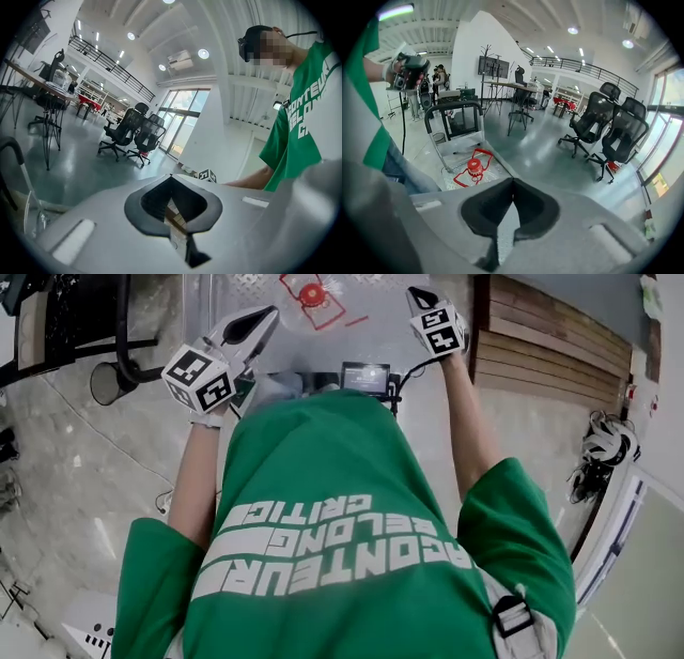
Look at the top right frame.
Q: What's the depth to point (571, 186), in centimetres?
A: The camera is 71.5 centimetres from point (571, 186).
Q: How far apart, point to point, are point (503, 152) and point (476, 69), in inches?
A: Close to 118.1 inches.
